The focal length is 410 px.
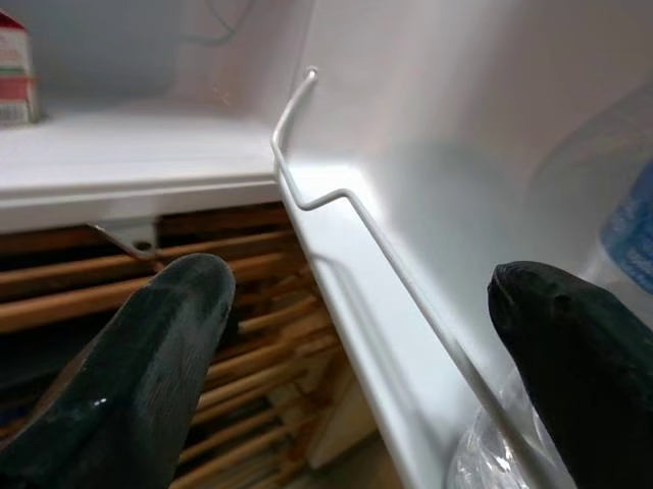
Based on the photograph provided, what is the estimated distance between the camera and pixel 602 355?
0.063 m

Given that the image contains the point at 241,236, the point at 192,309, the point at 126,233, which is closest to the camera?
the point at 192,309

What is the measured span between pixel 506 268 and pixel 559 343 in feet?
0.079

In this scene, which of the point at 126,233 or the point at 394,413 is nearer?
the point at 394,413

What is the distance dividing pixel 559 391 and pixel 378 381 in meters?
0.101

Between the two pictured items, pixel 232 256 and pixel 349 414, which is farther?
pixel 349 414

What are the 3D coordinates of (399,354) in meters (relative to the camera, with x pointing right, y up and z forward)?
(0.033, -0.052, 0.182)

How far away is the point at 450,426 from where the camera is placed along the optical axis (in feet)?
0.517

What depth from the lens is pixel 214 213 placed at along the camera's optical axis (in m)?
0.383

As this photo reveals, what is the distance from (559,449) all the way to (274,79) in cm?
40.0

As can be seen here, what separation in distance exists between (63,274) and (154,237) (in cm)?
7.0

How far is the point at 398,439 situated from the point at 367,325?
53mm

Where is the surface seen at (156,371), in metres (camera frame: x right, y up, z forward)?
(-0.025, -0.020, 0.060)

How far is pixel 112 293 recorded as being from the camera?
271 mm

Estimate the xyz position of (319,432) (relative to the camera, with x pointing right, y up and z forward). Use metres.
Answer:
(-0.013, -0.397, 0.823)

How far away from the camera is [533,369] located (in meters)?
0.084

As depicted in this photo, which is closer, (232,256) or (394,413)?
(394,413)

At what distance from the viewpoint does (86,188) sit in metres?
0.293

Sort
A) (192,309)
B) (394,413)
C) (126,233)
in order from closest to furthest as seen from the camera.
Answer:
1. (192,309)
2. (394,413)
3. (126,233)

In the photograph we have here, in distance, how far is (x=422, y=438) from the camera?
0.153m

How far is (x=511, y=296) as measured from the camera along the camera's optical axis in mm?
90

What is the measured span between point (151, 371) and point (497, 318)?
3.06 inches

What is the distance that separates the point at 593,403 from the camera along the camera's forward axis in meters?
0.067
